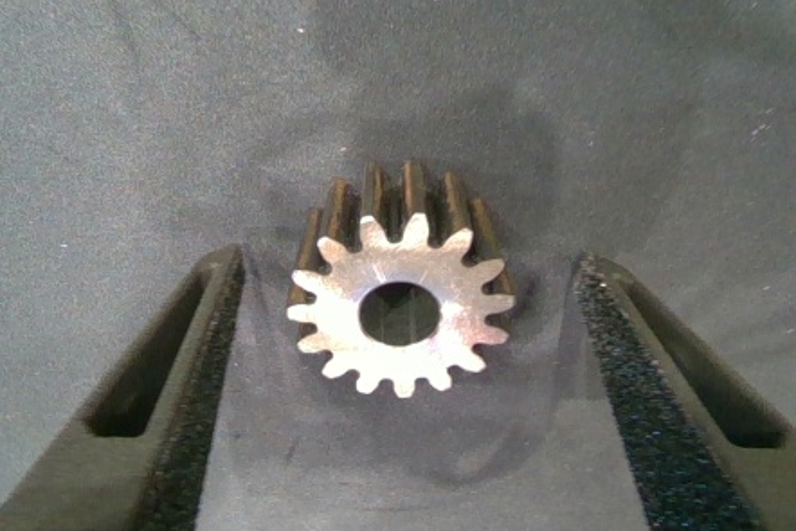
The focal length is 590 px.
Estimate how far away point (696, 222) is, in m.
0.124
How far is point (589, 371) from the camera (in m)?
0.148
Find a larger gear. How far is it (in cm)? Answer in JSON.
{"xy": [368, 278], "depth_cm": 10.2}
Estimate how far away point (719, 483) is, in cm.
7.4
